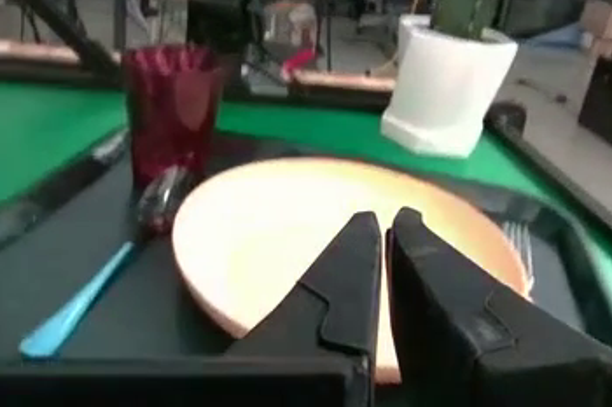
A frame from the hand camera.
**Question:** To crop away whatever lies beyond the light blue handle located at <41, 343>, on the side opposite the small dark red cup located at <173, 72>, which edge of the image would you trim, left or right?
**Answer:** left

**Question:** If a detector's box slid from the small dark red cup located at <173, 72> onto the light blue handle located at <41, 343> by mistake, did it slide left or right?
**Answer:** left

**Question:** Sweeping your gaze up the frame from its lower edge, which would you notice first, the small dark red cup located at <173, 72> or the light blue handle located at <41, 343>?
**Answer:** the light blue handle

